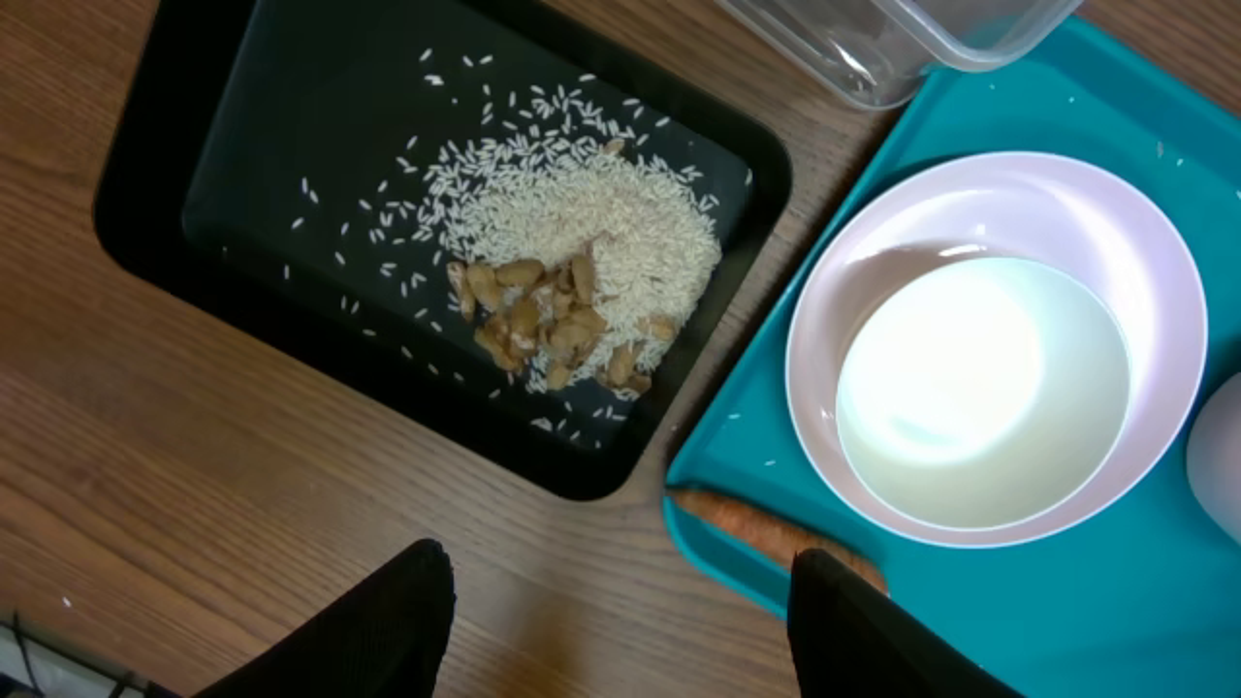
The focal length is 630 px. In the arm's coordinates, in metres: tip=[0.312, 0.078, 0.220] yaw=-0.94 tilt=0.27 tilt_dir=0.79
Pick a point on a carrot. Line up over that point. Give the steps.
Carrot: pixel (747, 524)
Where the gripper would land: (639, 336)
Gap right in the image ≈ 0.056 m
Gap up in the image ≈ -0.091 m
Image right, in the arm's axes = (cos(yaw), sin(yaw)) = (cos(-0.94), sin(-0.94)) = (0.590, -0.808)
Image up, in the arm's axes = (-sin(yaw), cos(yaw)) = (0.808, 0.590)
Move = gap right × image right + gap up × image up = 0.056 × (0.590, -0.808) + (-0.091) × (0.808, 0.590) = (-0.040, -0.099) m
Goal = tip + move = (0.312, 0.078) + (-0.040, -0.099) = (0.272, -0.021) m
Distance to move = √((-0.040)² + (-0.099)²) = 0.107 m
Lined up already (within 0.02 m)? 0.107 ≥ 0.02, so no
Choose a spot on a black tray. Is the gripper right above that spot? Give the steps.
Black tray: pixel (235, 177)
Where the gripper would land: (639, 336)
Gap right in the image ≈ -0.203 m
Gap up in the image ≈ 0.074 m
Image right, in the arm's axes = (cos(yaw), sin(yaw)) = (cos(-0.94), sin(-0.94)) = (0.590, -0.808)
Image up, in the arm's axes = (-sin(yaw), cos(yaw)) = (0.808, 0.590)
Move = gap right × image right + gap up × image up = -0.203 × (0.590, -0.808) + 0.074 × (0.808, 0.590) = (-0.060, 0.208) m
Goal = tip + move = (0.312, 0.078) + (-0.060, 0.208) = (0.252, 0.286) m
Distance to move = √((-0.060)² + 0.208²) = 0.216 m
Lined up (within 0.02 m)? 0.216 ≥ 0.02, so no
